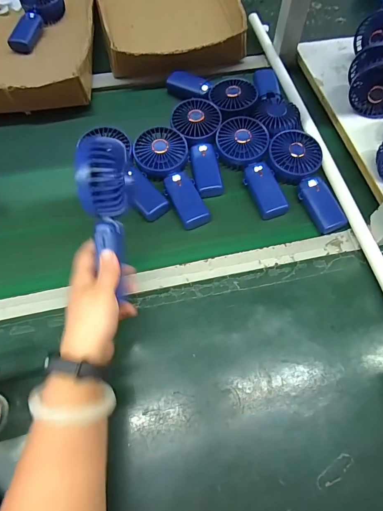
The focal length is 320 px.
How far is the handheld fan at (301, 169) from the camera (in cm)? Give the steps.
Endpoints: (279, 132), (342, 227)
True span ≈ 18.6 cm
Span in pixels = √((342 - 279)² + (227 - 132)²) = 114 px
Depth = focal length × true span / span in pixels = 320 × 18.6 / 114 = 52.2 cm
